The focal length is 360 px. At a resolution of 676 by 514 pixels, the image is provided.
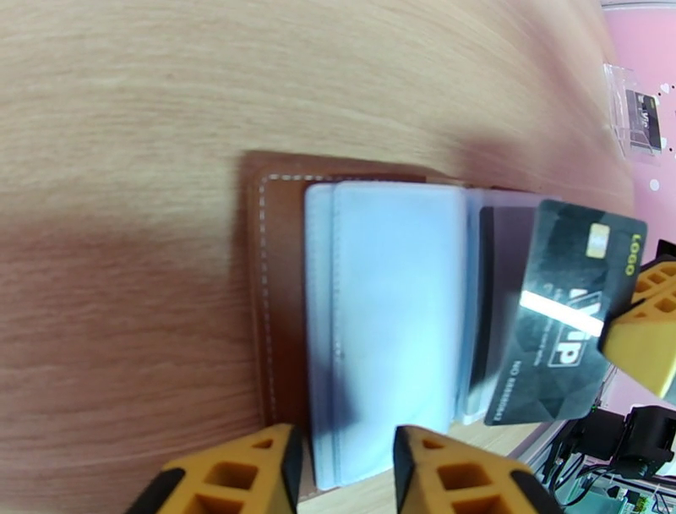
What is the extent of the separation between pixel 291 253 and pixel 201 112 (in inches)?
1.60

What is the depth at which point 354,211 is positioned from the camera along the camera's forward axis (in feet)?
0.29

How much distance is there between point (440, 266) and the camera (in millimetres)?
108

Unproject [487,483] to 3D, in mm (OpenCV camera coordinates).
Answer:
(31, 47, 60)

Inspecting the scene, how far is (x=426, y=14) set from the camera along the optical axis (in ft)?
0.36

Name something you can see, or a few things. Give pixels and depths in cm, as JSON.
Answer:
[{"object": "black credit card", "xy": [566, 321], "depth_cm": 10.4}, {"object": "card holder", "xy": [279, 279], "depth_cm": 8.5}]

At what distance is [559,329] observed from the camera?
0.10 meters

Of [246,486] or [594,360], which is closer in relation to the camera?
[246,486]

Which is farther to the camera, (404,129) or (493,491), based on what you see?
(404,129)

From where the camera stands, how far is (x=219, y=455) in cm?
6.9

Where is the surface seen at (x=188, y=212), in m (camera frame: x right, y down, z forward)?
(-0.035, -0.012, 0.074)

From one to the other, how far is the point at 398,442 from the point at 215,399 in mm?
49

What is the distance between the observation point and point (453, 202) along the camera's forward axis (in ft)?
0.36

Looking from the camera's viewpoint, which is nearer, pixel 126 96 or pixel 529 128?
pixel 126 96

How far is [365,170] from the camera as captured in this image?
0.10 meters

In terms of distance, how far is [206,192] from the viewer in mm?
76

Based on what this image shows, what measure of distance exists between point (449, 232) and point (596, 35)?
475 mm
